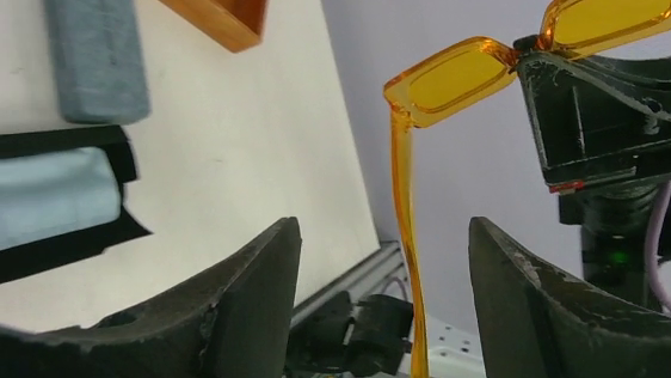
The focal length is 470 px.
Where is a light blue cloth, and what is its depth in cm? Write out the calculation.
Pixel: (62, 191)
Opposite edges: (51, 154), (62, 233)
Size in the image = sqrt((62 - 51)**2 + (233 - 154)**2) = 80 px
Real size ~ 6.5 cm
Depth = focal length * real size / size in the image = 470 * 6.5 / 80 = 38.2 cm
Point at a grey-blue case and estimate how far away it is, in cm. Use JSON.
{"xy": [99, 71], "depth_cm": 39.3}
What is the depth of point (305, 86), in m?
0.723
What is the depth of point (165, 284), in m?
0.450
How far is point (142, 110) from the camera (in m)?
0.425
